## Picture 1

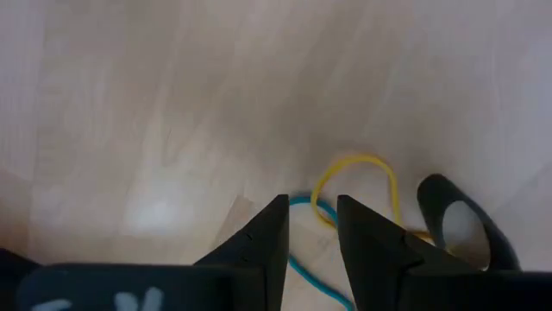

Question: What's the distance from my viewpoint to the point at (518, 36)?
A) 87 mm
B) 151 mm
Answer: A) 87 mm

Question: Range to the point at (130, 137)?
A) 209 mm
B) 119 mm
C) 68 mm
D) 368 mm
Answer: B) 119 mm

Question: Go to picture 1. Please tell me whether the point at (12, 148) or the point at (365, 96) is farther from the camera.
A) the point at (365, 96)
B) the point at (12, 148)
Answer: B) the point at (12, 148)

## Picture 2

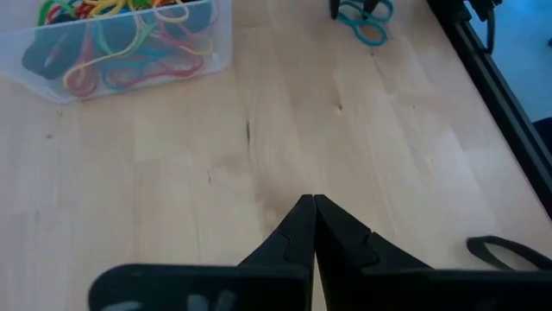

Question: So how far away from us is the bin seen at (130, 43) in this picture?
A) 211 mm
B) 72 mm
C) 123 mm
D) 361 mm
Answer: A) 211 mm

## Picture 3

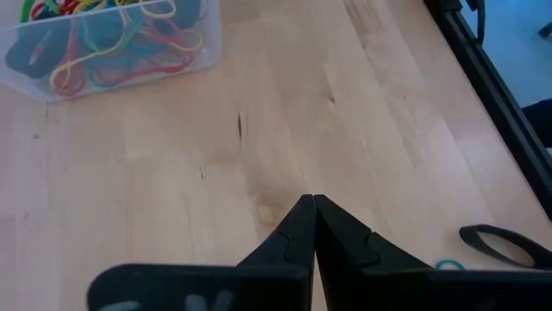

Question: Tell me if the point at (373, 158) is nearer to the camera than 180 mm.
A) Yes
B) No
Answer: B) No

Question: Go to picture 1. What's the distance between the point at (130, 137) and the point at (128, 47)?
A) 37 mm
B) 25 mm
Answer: A) 37 mm

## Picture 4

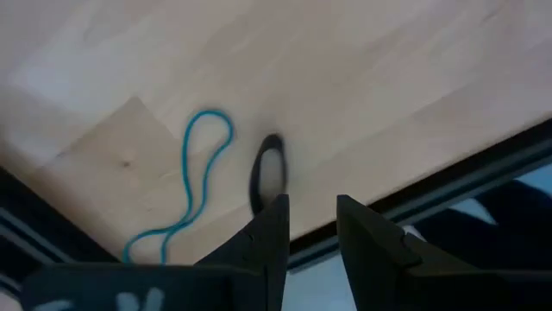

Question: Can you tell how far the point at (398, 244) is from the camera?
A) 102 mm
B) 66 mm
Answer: B) 66 mm

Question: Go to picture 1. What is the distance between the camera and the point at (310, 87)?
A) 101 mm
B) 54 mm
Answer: A) 101 mm

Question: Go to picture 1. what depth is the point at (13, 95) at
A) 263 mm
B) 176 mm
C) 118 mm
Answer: C) 118 mm

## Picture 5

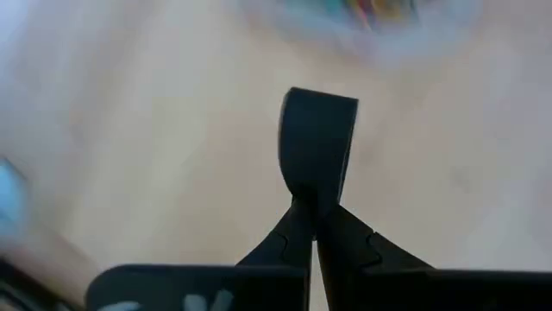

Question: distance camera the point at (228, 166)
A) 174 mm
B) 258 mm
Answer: B) 258 mm

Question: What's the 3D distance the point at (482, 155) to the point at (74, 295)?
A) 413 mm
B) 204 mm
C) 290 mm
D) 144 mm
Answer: A) 413 mm

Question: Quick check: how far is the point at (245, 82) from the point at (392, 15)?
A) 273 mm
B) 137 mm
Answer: B) 137 mm

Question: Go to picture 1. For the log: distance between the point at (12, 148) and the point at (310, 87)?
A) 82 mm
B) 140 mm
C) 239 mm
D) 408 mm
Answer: B) 140 mm

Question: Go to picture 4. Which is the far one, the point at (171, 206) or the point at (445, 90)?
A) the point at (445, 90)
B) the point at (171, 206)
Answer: B) the point at (171, 206)

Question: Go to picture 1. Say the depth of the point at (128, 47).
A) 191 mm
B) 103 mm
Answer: B) 103 mm

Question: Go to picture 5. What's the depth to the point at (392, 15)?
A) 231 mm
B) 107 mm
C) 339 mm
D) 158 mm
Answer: A) 231 mm

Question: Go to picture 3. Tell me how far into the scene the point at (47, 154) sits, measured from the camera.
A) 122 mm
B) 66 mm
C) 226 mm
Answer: C) 226 mm

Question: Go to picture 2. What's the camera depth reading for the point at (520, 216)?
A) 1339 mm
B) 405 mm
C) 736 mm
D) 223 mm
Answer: D) 223 mm

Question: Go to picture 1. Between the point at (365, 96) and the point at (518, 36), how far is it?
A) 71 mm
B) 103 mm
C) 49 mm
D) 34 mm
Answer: C) 49 mm

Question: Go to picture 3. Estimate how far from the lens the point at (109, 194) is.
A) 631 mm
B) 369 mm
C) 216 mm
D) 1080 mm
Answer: C) 216 mm

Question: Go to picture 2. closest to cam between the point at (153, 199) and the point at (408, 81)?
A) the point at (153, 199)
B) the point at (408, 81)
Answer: A) the point at (153, 199)

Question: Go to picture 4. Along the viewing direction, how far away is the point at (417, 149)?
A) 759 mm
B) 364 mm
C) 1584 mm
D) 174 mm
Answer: D) 174 mm

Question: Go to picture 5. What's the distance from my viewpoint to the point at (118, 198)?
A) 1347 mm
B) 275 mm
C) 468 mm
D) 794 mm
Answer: B) 275 mm

